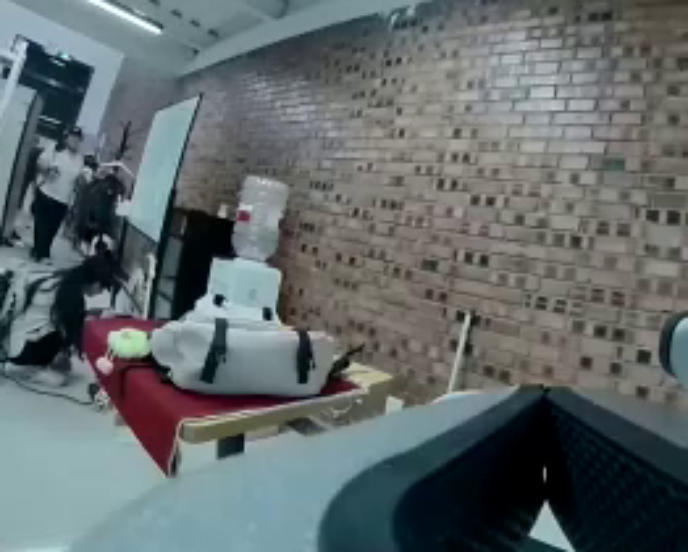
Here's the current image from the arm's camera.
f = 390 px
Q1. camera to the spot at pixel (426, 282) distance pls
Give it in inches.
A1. About 68.2in

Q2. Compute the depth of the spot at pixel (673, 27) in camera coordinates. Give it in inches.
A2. About 36.0in

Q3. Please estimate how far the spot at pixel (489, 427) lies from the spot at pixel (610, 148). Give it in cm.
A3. About 143.9cm

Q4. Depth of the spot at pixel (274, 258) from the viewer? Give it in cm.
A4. About 262.5cm

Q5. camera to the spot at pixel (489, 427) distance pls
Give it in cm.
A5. About 9.1cm

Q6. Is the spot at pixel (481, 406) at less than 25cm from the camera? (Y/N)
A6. Y

